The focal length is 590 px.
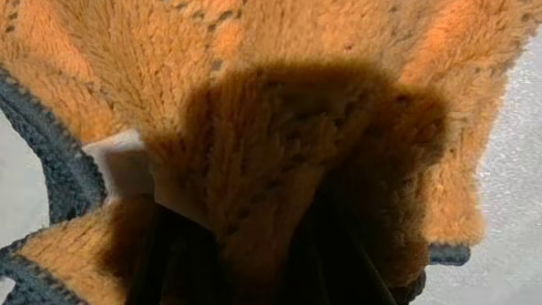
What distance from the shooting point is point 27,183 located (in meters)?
0.140

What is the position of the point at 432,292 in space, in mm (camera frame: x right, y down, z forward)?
(39, 35, 149)

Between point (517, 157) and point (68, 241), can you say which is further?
point (517, 157)

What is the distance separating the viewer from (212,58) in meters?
0.115

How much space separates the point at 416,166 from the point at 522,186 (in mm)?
47

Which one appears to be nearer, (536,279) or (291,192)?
(291,192)

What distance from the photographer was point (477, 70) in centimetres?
11.9

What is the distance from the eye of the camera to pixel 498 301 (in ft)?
0.486

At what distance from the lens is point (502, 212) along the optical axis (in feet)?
0.487

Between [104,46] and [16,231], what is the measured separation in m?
0.058

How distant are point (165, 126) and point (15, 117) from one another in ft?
0.120

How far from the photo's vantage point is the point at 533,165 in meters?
0.149

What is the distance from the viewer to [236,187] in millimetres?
104

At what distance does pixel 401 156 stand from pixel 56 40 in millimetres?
72

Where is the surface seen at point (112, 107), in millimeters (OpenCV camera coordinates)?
(-32, -9, 117)

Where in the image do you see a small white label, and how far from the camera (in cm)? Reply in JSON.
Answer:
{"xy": [116, 160], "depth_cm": 11.6}

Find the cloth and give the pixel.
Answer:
(254, 25)

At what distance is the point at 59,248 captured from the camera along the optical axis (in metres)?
0.114
